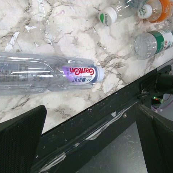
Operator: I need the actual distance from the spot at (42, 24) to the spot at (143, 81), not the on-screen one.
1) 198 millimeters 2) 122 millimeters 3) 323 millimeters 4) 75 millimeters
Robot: 3)
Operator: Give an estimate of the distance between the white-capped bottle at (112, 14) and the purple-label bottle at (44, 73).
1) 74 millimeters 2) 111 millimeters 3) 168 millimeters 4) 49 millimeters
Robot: 3)
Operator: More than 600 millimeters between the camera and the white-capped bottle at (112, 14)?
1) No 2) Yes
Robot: 1)
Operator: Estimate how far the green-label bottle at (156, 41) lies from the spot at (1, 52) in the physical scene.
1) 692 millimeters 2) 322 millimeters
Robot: 2)
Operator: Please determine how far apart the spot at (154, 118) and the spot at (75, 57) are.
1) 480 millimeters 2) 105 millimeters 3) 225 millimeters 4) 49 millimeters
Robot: 3)
